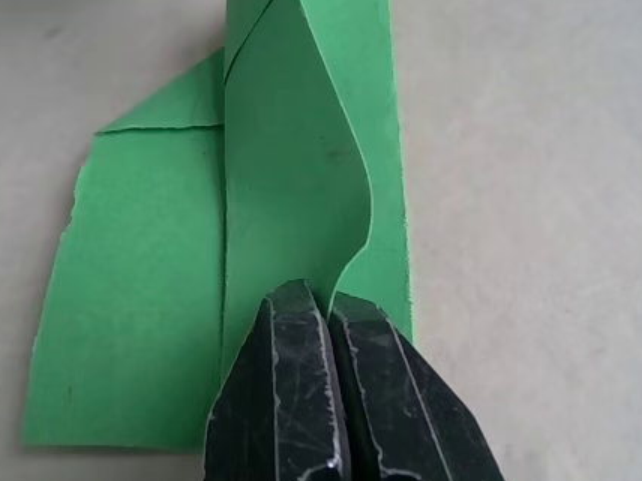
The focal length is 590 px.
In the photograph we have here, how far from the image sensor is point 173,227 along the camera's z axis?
0.13m

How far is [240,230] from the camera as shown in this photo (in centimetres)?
11.8

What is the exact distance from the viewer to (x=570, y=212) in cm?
11.5

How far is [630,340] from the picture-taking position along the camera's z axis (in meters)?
0.10

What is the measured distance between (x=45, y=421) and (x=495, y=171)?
101 millimetres

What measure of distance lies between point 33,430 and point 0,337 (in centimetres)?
2.6

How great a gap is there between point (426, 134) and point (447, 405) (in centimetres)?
7.3

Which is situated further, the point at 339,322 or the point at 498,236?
the point at 498,236

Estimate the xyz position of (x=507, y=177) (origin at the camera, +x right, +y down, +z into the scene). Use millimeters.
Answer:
(37, -13, 121)

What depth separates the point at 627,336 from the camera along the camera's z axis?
10.2cm

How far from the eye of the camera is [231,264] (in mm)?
115

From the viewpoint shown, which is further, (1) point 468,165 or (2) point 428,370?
(1) point 468,165

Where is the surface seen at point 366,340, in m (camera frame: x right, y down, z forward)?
(0.006, 0.013, 0.075)

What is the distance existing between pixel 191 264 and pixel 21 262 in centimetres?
4.5

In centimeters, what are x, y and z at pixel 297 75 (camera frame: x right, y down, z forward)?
(-0.5, -3.4, 12.0)

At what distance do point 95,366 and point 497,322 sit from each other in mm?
76

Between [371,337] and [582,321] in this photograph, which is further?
[582,321]

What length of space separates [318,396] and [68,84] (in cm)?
14.0

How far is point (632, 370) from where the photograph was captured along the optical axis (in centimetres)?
9.9

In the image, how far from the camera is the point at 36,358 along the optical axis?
11.7 centimetres

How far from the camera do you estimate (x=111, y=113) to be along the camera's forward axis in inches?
6.05
